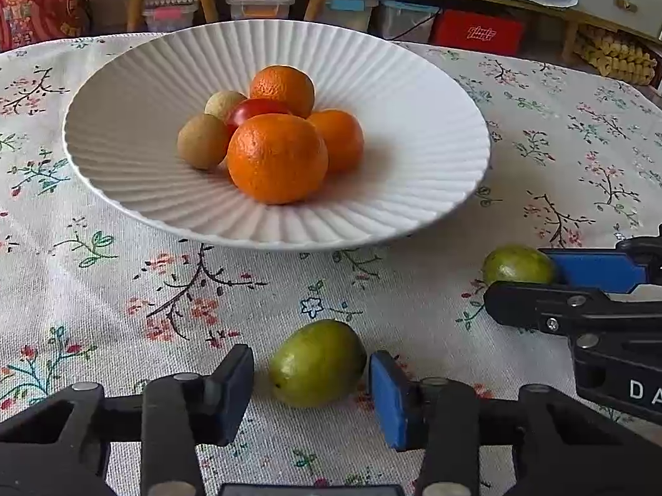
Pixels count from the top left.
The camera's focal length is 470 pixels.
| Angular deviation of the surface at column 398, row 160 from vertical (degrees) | 63 deg |
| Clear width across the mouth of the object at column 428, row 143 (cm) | 19.6 cm |
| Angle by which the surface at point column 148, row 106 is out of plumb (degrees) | 64 deg |
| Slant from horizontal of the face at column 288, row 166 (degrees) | 60 deg |
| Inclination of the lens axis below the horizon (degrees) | 46 deg |
